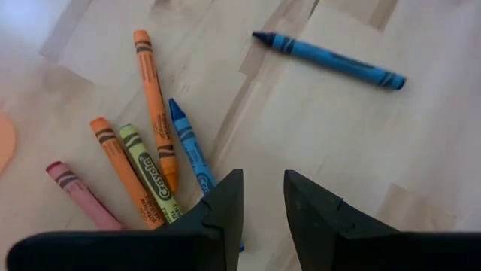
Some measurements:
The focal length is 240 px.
After a 90-degree clockwise rotation of the image, is the orange crayon located at (140, 36) positioned above or below the red crayon located at (58, 172)?

below

Starting at the red crayon located at (58, 172) in the picture, which horizontal direction leads away from the blue crayon located at (204, 175), left or right?

left

If the photo were rotated a quarter turn clockwise, would the orange crayon located at (140, 36) end up nearer the top or bottom?

top

